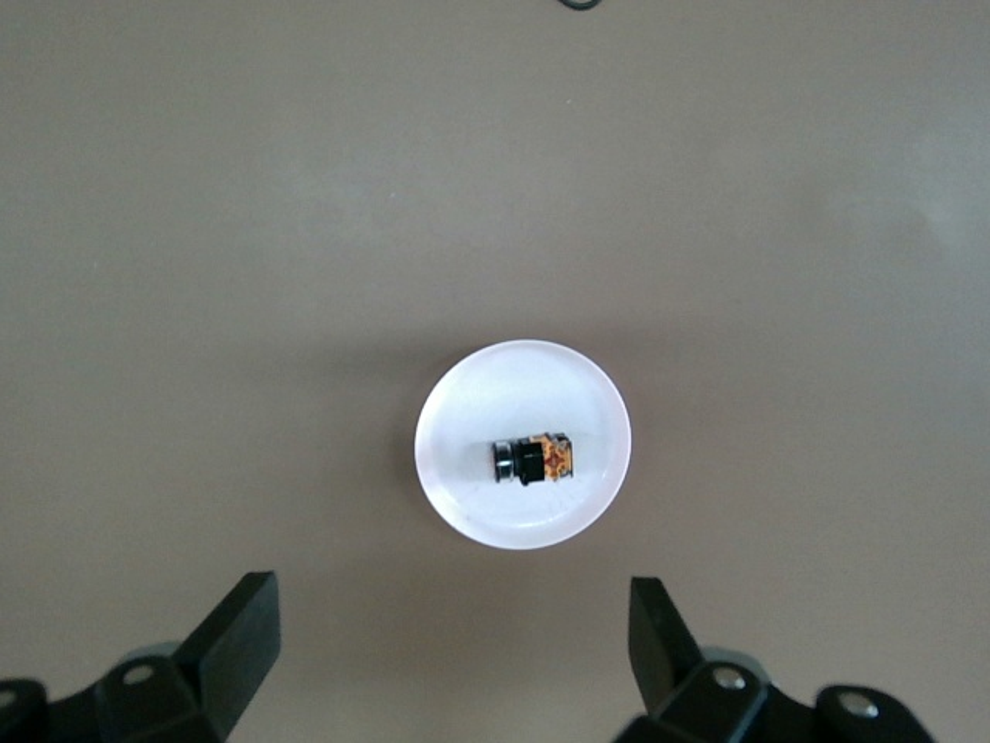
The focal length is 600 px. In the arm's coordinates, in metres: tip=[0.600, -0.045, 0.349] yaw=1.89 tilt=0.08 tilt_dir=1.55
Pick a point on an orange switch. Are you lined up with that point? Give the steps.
Orange switch: pixel (534, 462)
Spot straight below the gripper: (450, 387)
Error right in the image ≈ 0.068 m
Error up in the image ≈ -0.061 m
Image right, in the arm's axes = (cos(yaw), sin(yaw)) = (cos(1.89), sin(1.89)) = (-0.314, 0.949)
Image up, in the arm's axes = (-sin(yaw), cos(yaw)) = (-0.949, -0.314)
Move = error right * image right + error up * image up = 0.068 * (-0.314, 0.949) + (-0.061) * (-0.949, -0.314) = (0.037, 0.084) m
Goal = tip + move = (0.600, -0.045) + (0.037, 0.084) = (0.637, 0.039) m
Length of the move = sqrt(0.037^2 + 0.084^2) = 0.092 m
Lined up (within 0.02 m)? 0.092 >= 0.02, so no
